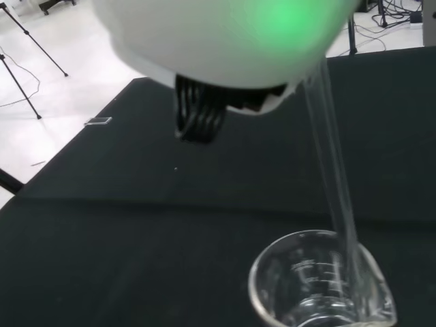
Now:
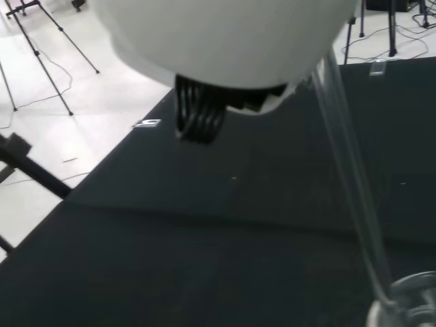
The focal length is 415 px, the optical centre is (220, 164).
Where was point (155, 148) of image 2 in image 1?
[105, 143]
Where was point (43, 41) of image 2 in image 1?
[10, 45]
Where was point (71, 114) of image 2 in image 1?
[39, 117]
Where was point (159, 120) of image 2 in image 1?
[110, 118]
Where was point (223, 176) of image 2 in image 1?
[165, 167]
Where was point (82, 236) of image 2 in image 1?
[30, 227]
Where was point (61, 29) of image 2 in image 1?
[27, 33]
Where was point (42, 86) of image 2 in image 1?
[9, 90]
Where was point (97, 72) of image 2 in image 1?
[66, 75]
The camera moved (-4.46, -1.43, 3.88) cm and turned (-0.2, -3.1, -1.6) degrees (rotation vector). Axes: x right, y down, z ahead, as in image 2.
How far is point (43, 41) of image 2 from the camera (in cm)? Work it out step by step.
Match in image 1: (10, 45)
Lens distortion: small
With the camera's turn undone = (10, 45) rotated by (0.2, 3.1, 1.6) degrees = (41, 41)
Shift in x = 41 − 43 = -2 px, too small to triangulate
Depth by eye ≈ 464.7 cm
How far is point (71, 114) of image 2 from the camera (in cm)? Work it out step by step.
Match in image 1: (39, 117)
Lens distortion: small
With the camera's turn undone = (39, 117) rotated by (0.2, 3.1, 1.6) degrees = (66, 112)
Shift in x = 66 − 71 = -5 px, too small to triangulate
Depth by eye ≈ 279.5 cm
